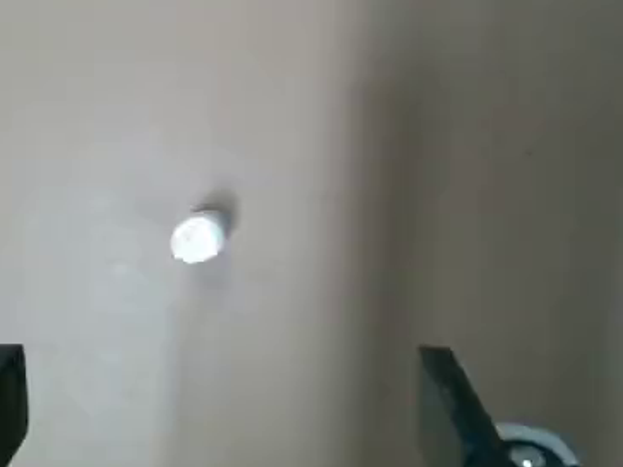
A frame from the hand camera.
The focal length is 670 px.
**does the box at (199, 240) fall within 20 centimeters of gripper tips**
Nope.

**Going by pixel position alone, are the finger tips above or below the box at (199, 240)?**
Below.

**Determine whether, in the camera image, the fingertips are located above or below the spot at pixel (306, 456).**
Above.

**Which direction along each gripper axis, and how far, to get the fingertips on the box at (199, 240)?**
Left: 4.4 centimeters, then down: 6.7 centimeters, then forward: 33.6 centimeters.

